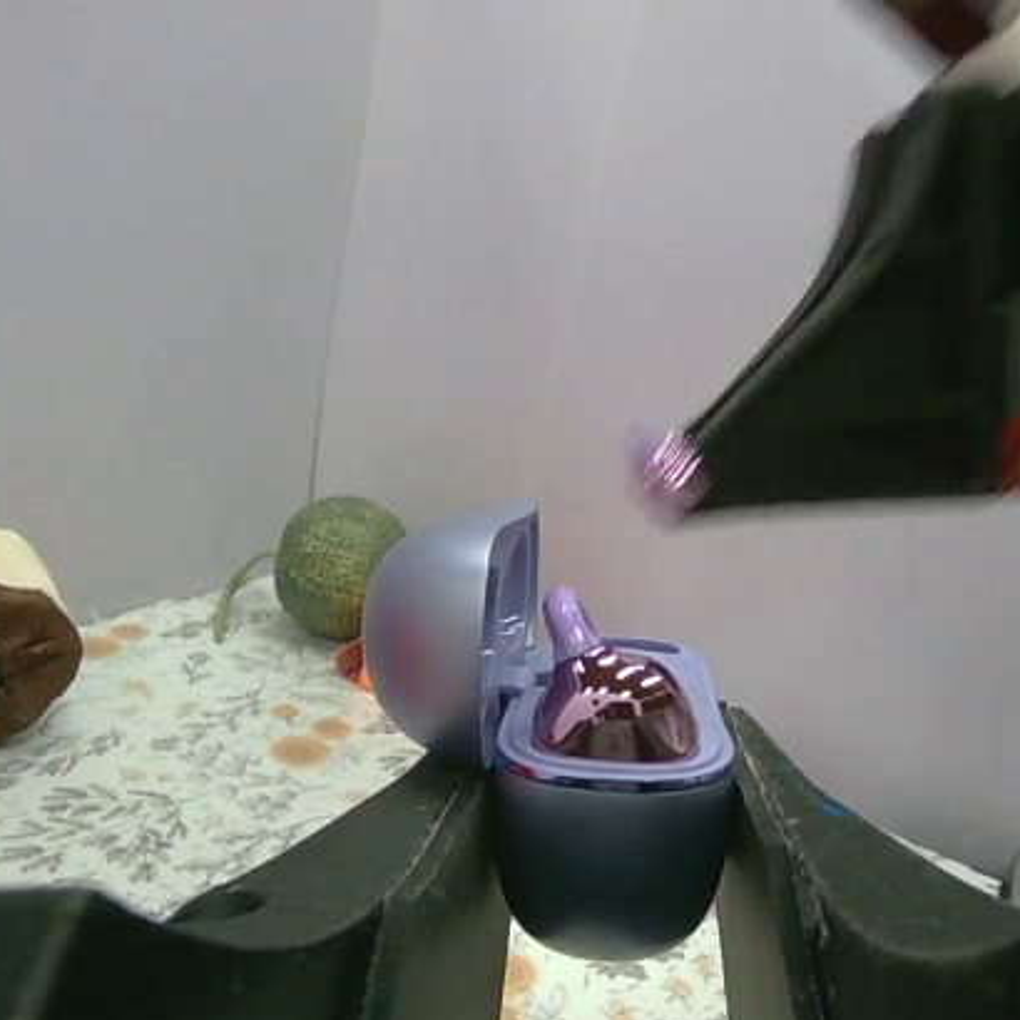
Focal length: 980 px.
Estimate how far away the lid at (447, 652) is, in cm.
10.9
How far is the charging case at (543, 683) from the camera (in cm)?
11.1
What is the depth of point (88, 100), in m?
0.660
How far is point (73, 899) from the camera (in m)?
0.036
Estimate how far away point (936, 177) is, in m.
0.223
